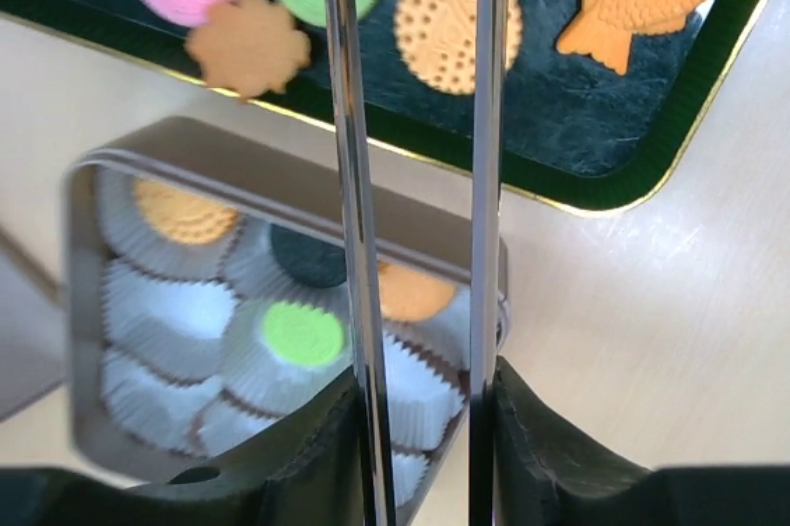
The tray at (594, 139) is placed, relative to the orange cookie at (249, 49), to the right in this shot.
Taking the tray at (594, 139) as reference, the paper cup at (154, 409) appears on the left side in the photo.
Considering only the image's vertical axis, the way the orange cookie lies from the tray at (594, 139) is up.
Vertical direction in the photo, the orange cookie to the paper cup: down.
